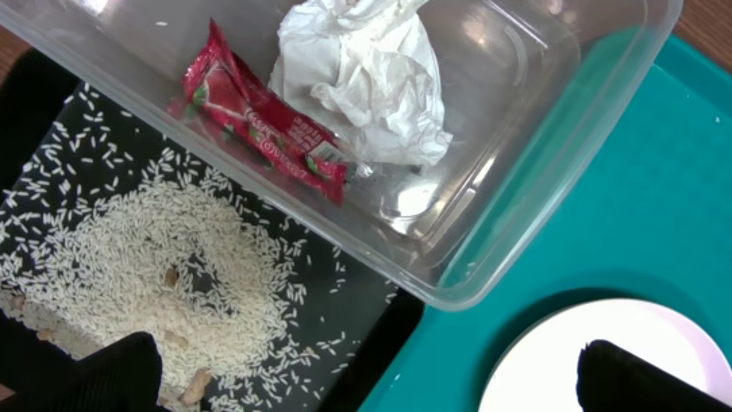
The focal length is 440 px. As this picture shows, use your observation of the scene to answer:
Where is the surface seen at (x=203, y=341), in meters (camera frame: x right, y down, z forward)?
(-0.110, 0.091, 0.297)

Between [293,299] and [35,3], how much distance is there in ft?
0.723

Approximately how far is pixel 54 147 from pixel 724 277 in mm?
469

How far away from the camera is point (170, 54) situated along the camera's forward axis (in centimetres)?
27.5

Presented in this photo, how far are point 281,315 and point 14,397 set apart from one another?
23.8 centimetres

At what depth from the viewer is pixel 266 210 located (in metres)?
0.292

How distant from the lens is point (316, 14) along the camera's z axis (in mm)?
251

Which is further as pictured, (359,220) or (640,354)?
(640,354)

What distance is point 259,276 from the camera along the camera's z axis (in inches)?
11.62

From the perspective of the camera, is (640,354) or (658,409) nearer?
(658,409)

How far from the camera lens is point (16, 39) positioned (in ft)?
0.908

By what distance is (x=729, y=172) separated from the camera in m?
0.303

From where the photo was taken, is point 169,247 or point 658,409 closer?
point 658,409

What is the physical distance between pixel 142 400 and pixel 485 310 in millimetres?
253

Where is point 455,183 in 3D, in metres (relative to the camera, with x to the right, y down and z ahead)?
(0.061, -0.016, 0.296)

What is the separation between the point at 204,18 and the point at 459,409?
315mm

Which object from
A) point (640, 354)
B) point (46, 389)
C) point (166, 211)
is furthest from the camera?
point (640, 354)

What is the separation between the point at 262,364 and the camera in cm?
30.2

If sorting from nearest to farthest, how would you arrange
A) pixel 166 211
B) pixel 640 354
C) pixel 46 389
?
pixel 46 389 → pixel 166 211 → pixel 640 354

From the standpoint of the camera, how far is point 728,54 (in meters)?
0.300

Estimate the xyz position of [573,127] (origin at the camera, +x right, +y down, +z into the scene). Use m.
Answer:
(0.101, -0.038, 0.212)

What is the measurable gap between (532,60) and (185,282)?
273 mm

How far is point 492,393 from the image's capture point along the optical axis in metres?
0.304
